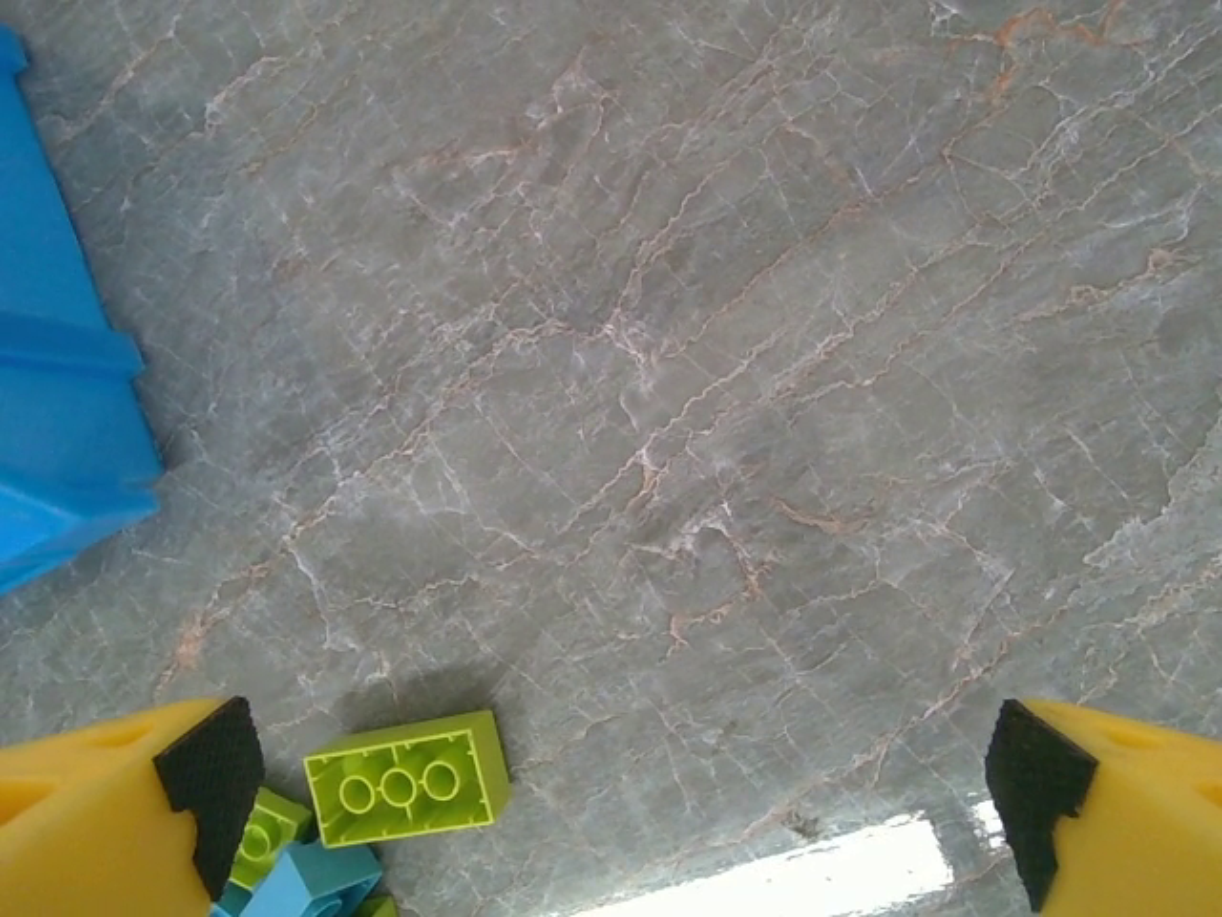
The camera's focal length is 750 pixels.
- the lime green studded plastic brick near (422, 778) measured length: 0.068 metres
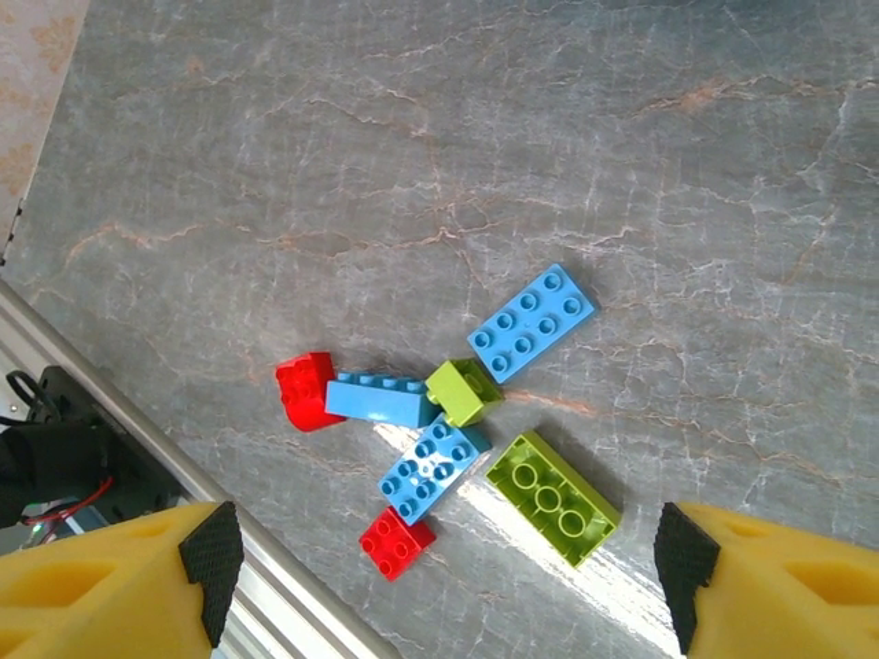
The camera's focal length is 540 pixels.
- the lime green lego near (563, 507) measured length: 0.064 metres
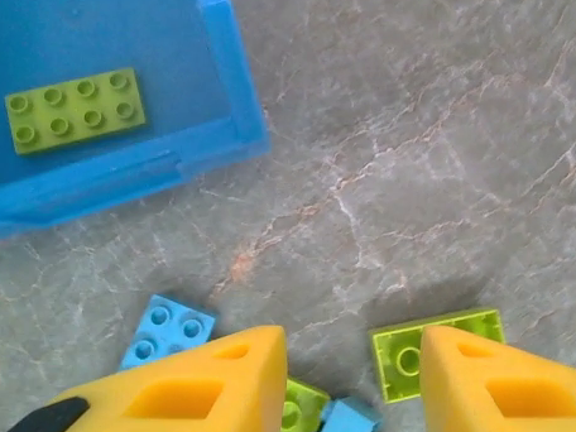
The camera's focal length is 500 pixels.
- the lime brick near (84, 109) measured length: 0.063 metres
